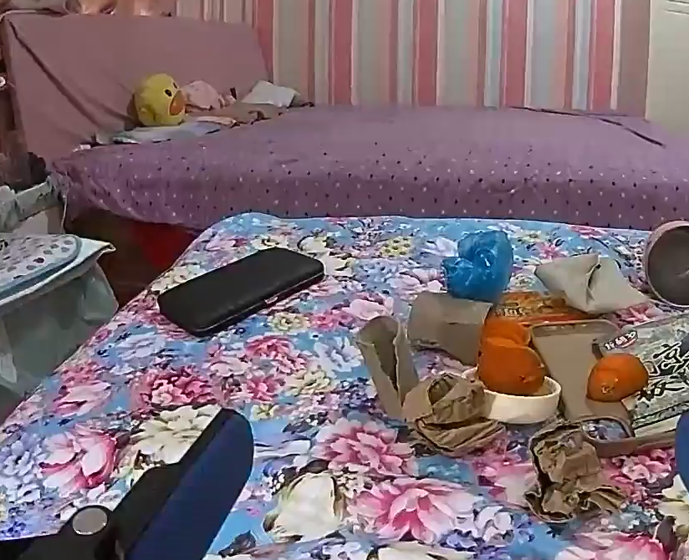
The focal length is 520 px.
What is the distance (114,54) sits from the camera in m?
1.807

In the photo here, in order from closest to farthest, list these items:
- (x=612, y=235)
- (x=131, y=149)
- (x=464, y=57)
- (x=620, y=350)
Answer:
(x=620, y=350) < (x=612, y=235) < (x=131, y=149) < (x=464, y=57)

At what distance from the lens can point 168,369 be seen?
362 millimetres

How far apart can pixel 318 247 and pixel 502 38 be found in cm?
267.5

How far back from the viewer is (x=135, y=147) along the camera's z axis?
1.567 metres

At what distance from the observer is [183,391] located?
34.4 cm

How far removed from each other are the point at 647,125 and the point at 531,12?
47.74 inches

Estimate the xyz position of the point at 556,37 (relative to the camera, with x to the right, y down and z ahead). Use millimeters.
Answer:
(1170, -1426, 2582)

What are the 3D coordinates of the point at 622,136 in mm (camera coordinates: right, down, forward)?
(930, -498, 1533)

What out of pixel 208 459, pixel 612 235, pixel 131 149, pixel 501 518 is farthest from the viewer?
pixel 131 149

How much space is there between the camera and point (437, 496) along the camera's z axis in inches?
9.12

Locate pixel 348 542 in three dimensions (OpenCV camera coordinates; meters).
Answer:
(-0.003, 0.123, 0.222)

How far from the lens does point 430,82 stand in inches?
114.07

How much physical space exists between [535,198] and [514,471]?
3.026 ft

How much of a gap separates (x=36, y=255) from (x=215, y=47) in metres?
2.234

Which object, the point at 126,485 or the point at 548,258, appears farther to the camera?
the point at 548,258

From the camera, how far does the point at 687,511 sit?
0.647ft

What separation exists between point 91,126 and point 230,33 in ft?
4.472

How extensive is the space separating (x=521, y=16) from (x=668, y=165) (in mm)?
2006

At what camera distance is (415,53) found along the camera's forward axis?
285.6 centimetres

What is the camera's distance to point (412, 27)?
2.798m

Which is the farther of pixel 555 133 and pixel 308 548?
pixel 555 133

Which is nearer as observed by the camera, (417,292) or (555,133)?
(417,292)
